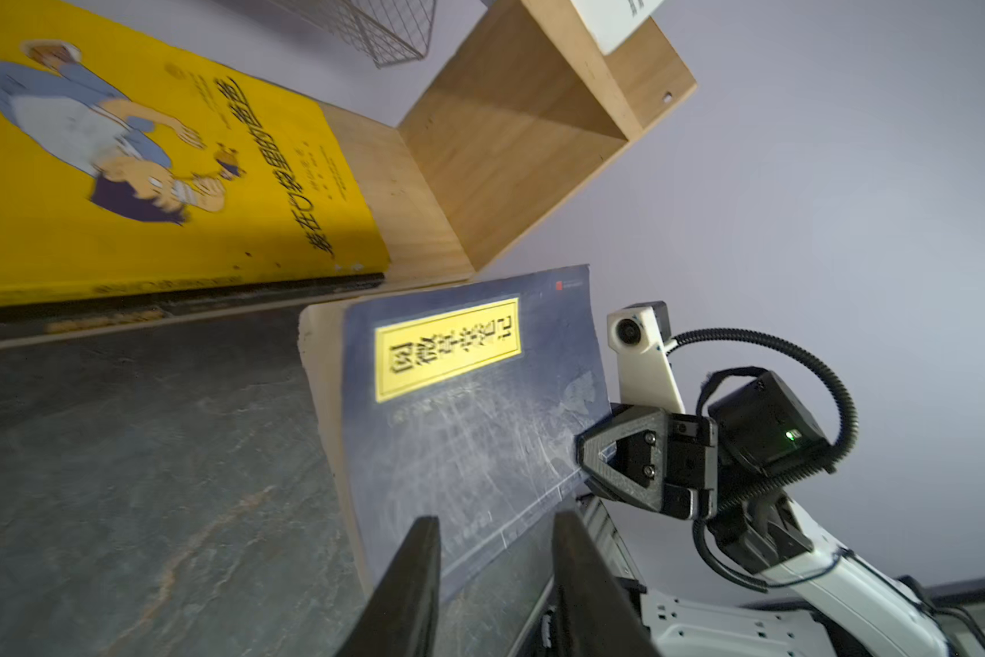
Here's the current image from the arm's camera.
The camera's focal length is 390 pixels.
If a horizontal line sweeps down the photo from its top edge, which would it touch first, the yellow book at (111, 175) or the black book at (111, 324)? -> the yellow book
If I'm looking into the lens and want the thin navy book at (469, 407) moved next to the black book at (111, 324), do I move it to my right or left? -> right
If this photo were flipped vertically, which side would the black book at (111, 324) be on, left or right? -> left
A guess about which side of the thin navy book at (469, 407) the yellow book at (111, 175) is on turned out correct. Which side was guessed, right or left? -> left
